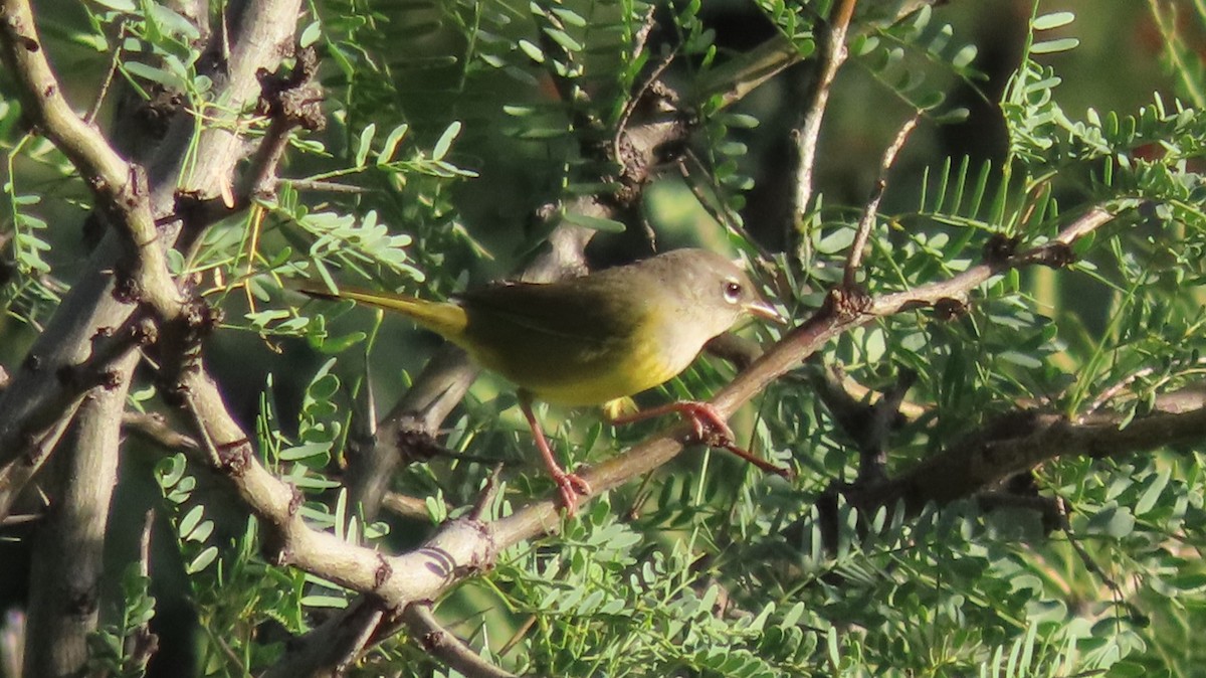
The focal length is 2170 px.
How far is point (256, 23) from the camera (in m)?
0.43
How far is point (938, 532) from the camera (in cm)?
43.9
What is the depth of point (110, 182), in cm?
35.2
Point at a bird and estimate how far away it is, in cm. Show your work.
Pixel: (593, 336)
Endpoints: (304, 292), (782, 321)
Size in pixels = √((782 − 304)² + (321 − 292)²) = 479 px
Physical size ≈ 13.4 cm
Depth = focal length × physical size ÷ size in pixels = 2170 × 13.4 ÷ 479 = 60.7 cm
